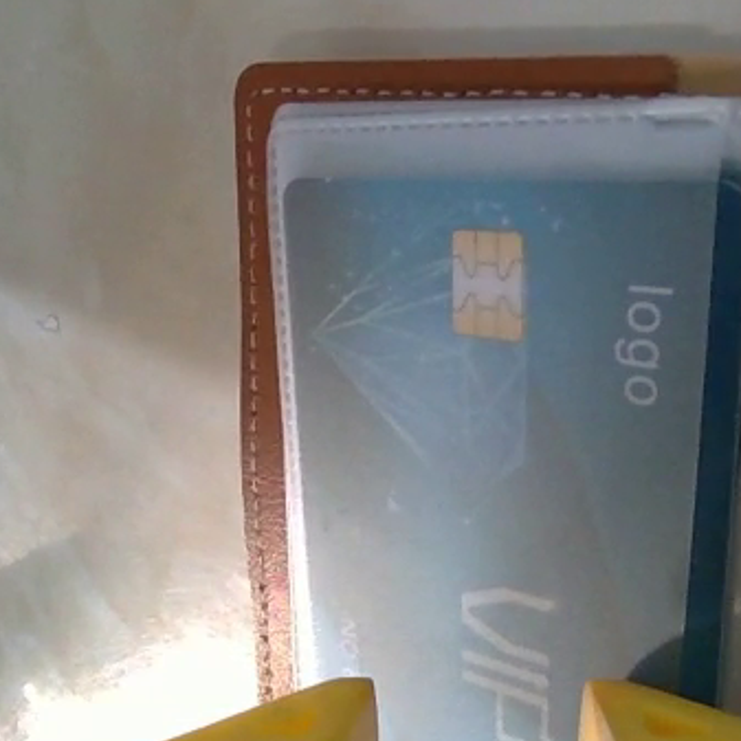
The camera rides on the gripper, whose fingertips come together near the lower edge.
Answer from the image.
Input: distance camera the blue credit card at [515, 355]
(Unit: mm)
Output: Its depth is about 90 millimeters.
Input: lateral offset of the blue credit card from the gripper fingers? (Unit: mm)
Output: For the blue credit card: 3 millimeters right.
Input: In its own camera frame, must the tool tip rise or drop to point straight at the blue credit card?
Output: Move the hand up.
